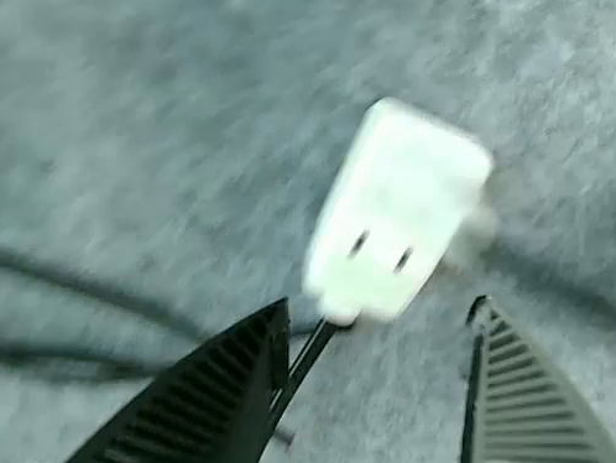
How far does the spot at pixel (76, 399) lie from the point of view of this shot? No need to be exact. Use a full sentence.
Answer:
The scene depth at the spot at pixel (76, 399) is 0.19 m.
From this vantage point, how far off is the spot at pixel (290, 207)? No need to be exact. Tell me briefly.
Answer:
The spot at pixel (290, 207) sits 0.15 m from the camera.
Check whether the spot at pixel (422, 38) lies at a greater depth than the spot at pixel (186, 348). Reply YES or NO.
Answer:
NO.
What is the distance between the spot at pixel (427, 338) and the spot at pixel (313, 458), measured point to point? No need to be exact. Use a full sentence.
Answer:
The Euclidean distance from the spot at pixel (427, 338) to the spot at pixel (313, 458) measures 0.06 m.
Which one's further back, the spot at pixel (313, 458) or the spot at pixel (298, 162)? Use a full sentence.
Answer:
Between the spot at pixel (313, 458) and the spot at pixel (298, 162), the one lying at greater depth is the spot at pixel (313, 458).
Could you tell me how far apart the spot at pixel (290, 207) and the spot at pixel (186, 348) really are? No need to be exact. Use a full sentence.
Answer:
As the crow flies, the spot at pixel (290, 207) to the spot at pixel (186, 348) is 0.06 m.
